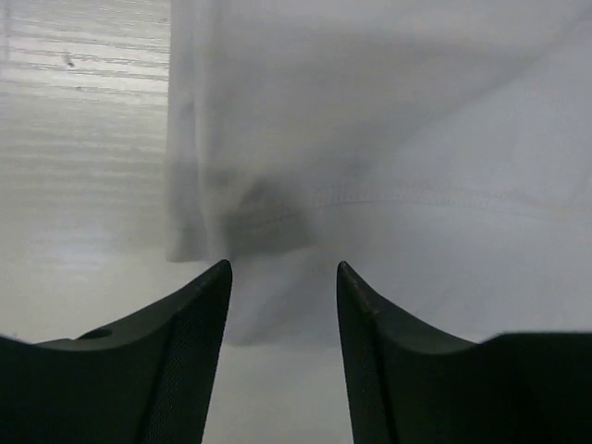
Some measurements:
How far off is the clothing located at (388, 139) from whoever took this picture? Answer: The camera is 0.163 metres from the clothing located at (388, 139).
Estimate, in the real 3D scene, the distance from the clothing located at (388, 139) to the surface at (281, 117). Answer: About 0.049 metres.
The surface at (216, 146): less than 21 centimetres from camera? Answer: Yes
